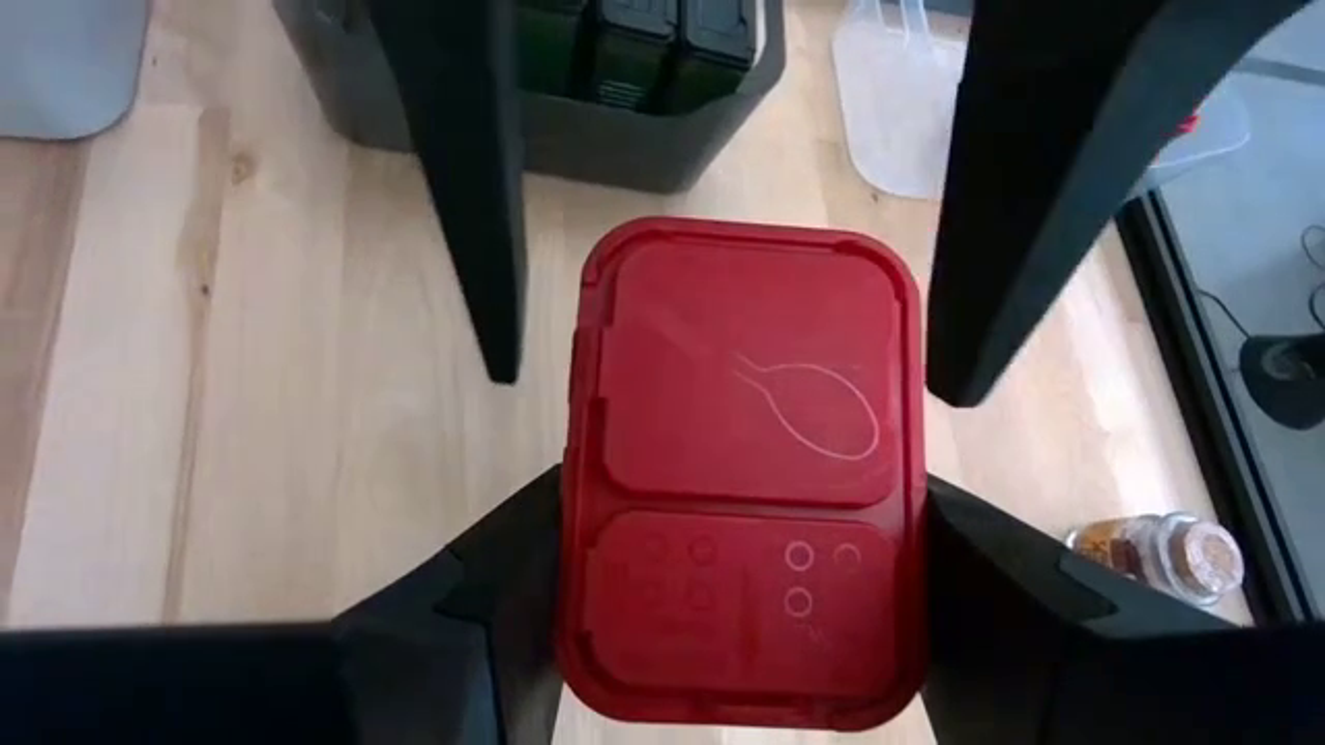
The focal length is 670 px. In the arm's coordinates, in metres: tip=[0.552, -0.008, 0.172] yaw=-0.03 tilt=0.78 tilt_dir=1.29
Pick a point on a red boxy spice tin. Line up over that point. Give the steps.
Red boxy spice tin: at (748, 477)
Spot straight below the gripper: (729, 489)
Error right in the image ≈ -0.006 m (measured parallel to the ground, though from here the point appears right of the landing spot)
Error up in the image ≈ -0.004 m
Image right, in the arm's axes = (cos(yaw), sin(yaw)) = (cos(-0.03), sin(-0.03)) = (1.000, -0.030)
Image up, in the arm's axes = (-sin(yaw), cos(yaw)) = (0.030, 1.000)
Move = error right · image right + error up · image up = -0.006 · (1.000, -0.030) + (-0.004) · (0.030, 1.000) = (-0.006, -0.004) m
New position = tip + move = (0.552, -0.008) + (-0.006, -0.004) = (0.546, -0.012) m
Distance to move = √((-0.006)² + (-0.004)²) = 0.007 m
Already lined up (within 0.02 m)? 0.007 < 0.02, so yes
